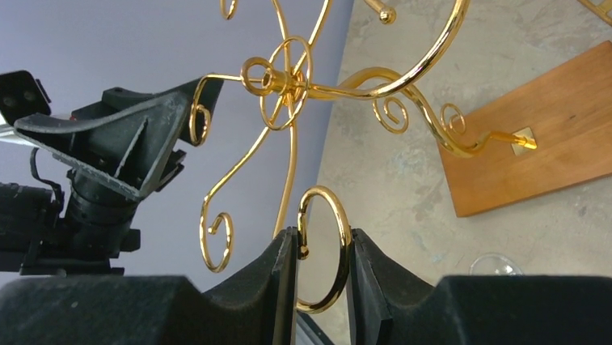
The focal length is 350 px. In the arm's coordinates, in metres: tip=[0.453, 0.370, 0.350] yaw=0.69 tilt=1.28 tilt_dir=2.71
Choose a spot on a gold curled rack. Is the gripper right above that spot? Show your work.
Gold curled rack: at (288, 82)
Spot straight below the gripper: (609, 250)
Offset right in the picture ~ -0.048 m
Offset up in the picture ~ 0.098 m
Picture right, in the arm's axes = (cos(yaw), sin(yaw)) = (cos(0.69), sin(0.69)) = (0.771, 0.637)
Picture up, in the arm's axes = (-sin(yaw), cos(yaw)) = (-0.637, 0.771)
Move = offset right * picture right + offset up * picture up = -0.048 * (0.771, 0.637) + 0.098 * (-0.637, 0.771) = (-0.099, 0.045) m
Goal = tip + move = (0.453, 0.370) + (-0.099, 0.045) = (0.354, 0.415) m
Length of the move = sqrt((-0.099)**2 + 0.045**2) = 0.109 m
Lined up (within 0.02 m)? 0.109 >= 0.02, so no
